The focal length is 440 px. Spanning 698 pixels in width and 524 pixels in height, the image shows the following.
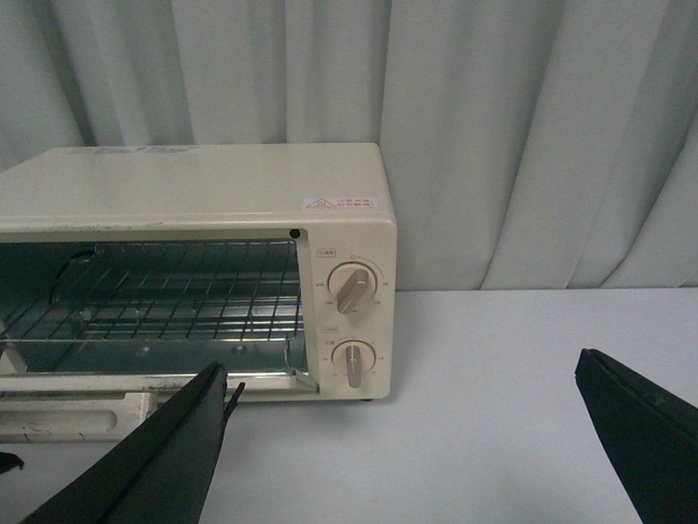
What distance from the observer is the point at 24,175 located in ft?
1.271

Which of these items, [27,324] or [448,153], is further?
[448,153]

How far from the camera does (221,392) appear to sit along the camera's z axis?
0.099m

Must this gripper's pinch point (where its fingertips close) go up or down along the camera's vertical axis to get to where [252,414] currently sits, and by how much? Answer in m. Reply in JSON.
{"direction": "down", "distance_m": 0.119}

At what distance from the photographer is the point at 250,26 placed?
15.91 inches

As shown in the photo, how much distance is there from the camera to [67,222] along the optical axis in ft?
0.999

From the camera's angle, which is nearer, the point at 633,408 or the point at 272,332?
the point at 633,408

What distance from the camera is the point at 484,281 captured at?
58.6cm

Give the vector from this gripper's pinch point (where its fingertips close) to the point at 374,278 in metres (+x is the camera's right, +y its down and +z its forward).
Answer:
(0.011, -0.014, 0.226)

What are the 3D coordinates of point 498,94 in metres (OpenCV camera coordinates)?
(0.156, -0.180, 0.450)

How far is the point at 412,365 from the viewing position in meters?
0.479

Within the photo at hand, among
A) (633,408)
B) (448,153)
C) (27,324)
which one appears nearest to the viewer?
(633,408)

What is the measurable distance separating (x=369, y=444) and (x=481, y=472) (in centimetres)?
9.9

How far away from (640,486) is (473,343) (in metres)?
0.439

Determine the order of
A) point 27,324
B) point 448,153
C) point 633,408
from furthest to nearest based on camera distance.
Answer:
point 448,153, point 27,324, point 633,408

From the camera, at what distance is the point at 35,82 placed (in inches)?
17.00

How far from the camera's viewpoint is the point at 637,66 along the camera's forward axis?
0.403 m

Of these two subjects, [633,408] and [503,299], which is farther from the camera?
[503,299]

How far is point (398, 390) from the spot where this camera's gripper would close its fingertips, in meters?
0.364

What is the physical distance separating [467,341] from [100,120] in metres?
0.482

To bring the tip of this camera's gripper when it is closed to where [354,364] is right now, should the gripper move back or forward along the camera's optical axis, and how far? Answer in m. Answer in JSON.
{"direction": "forward", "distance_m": 0.261}

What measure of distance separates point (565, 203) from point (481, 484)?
12.52 inches

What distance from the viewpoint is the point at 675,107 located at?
1.467 feet

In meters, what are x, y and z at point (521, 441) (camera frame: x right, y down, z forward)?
(0.158, 0.160, 0.395)

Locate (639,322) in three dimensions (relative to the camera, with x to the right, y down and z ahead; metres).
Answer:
(0.365, 0.070, 0.541)

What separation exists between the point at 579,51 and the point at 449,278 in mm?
297

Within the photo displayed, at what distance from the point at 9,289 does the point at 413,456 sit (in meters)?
0.378
